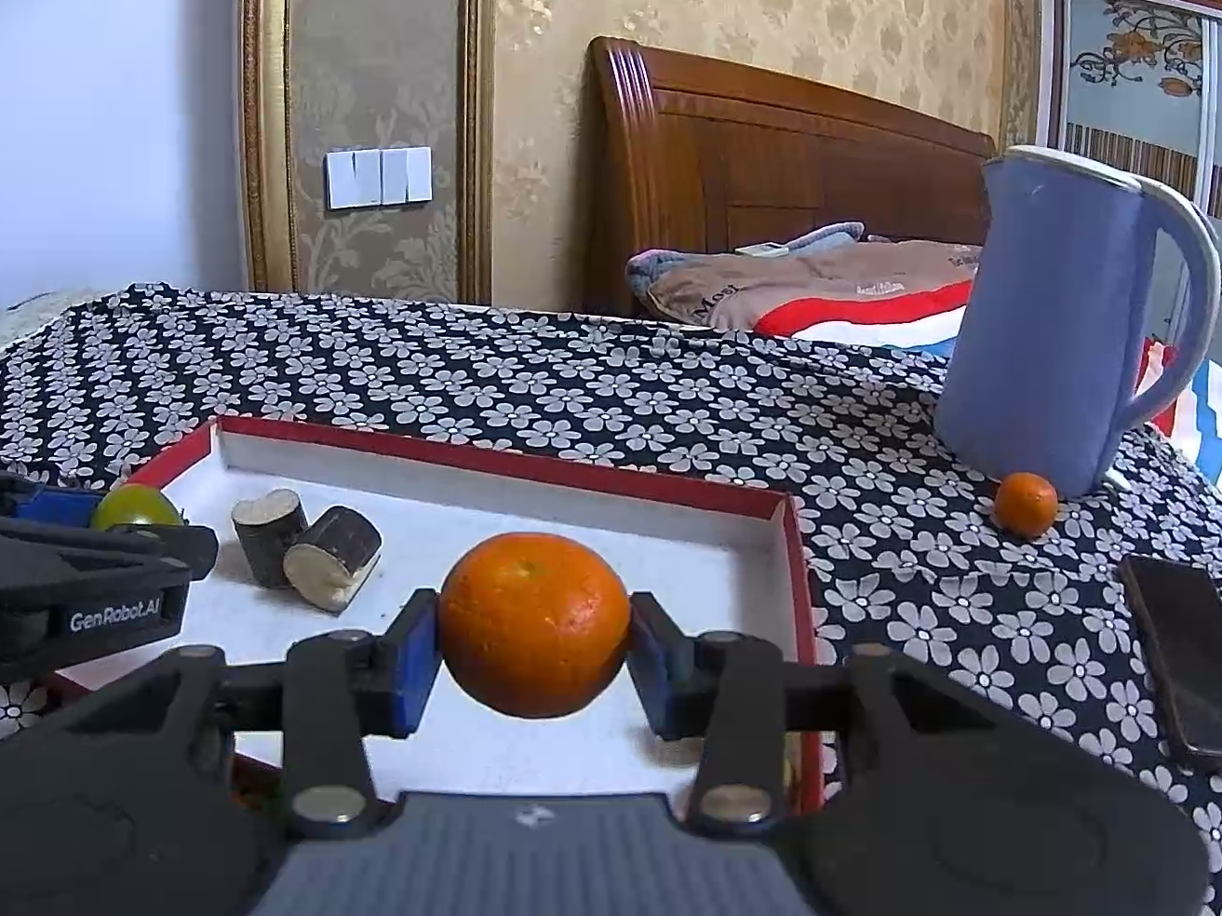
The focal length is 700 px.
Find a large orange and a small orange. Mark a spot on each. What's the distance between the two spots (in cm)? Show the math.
Large orange: pixel (534, 617), depth ≈ 12.3 cm
Small orange: pixel (1026, 504), depth ≈ 34.1 cm
Gap in the image plane ≈ 29.9 cm
Depth gap = 34.1 - 12.3 = 21.8 cm
Total distance = √(gap in the image plane² + depth gap²) = √(29.9² + 21.8²) = 37.0 cm
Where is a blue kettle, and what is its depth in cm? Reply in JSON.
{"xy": [1041, 378], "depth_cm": 38.1}
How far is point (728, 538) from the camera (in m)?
0.330
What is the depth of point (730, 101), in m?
1.304
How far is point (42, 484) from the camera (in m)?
0.183
